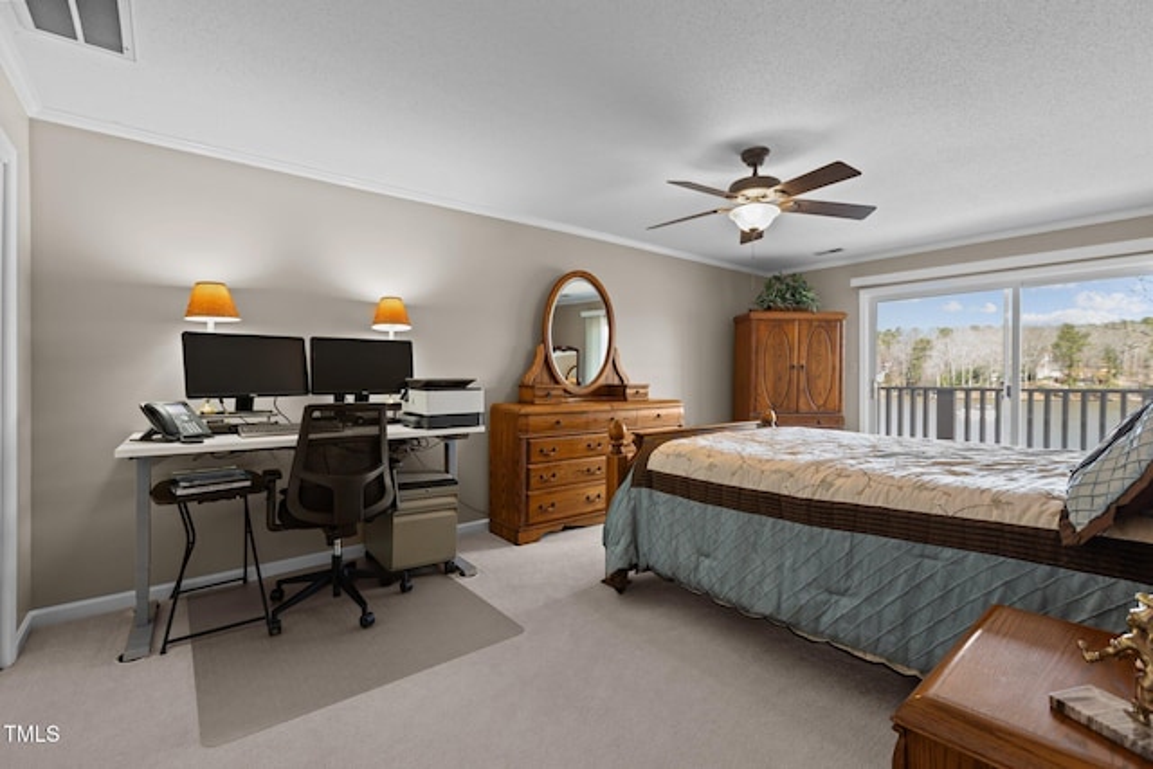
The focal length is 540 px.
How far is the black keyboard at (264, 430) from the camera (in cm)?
261.3
